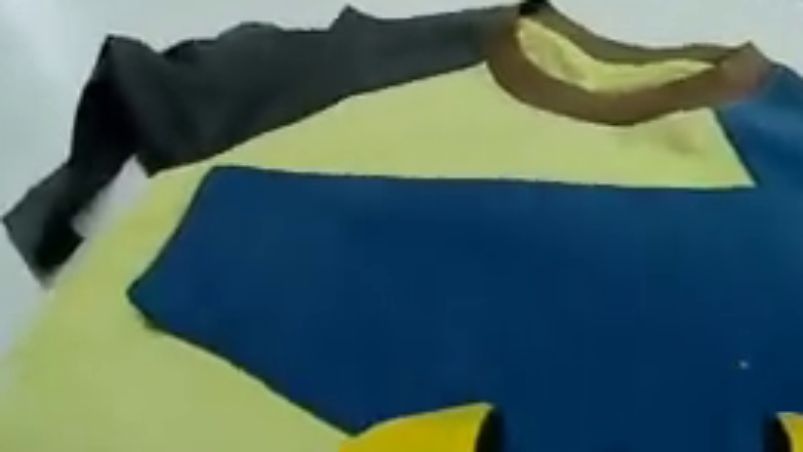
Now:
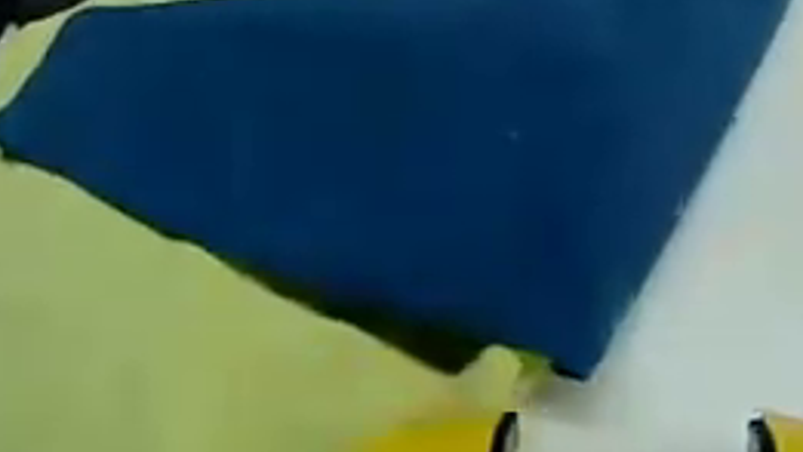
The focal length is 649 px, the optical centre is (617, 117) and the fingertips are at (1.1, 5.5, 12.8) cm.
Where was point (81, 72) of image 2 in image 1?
[228, 238]
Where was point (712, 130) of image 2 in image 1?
out of view
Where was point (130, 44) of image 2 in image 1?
[283, 213]
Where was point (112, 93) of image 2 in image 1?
[266, 266]
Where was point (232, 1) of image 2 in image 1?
[400, 183]
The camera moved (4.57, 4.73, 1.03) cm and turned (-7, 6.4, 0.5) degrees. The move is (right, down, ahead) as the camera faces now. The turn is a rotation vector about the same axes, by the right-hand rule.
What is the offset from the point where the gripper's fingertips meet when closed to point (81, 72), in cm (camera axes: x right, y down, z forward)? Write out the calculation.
In image 1: (228, 238)
Lens distortion: too large to triangulate
Depth ≈ 20.7 cm
Right of the camera ≈ -22.9 cm
Down from the camera ≈ -2.0 cm
Offset = (right, down, depth) - fingertips = (-22.9, -2.0, 20.7) - (1.1, 5.5, 12.8) = (-24.0, -7.5, 7.9) cm
Is that point where the fingertips would close? no
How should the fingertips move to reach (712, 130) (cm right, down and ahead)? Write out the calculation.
In image 1: out of view, so can't triangulate
Depth ≈ 18.0 cm
Right of the camera = (x - centre x) * depth / focal length = (712 - 617) * 18.0 / 649 = 2.6 cm
Down from the camera = (y - centre y) * depth / focal length = (130 - 117) * 18.0 / 649 = 0.4 cm
Offset = (right, down, depth) - fingertips = (2.6, 0.4, 18.0) - (1.1, 5.5, 12.8) = (1.5, -5.1, 5.2) cm
Is that point where the fingertips would close? no
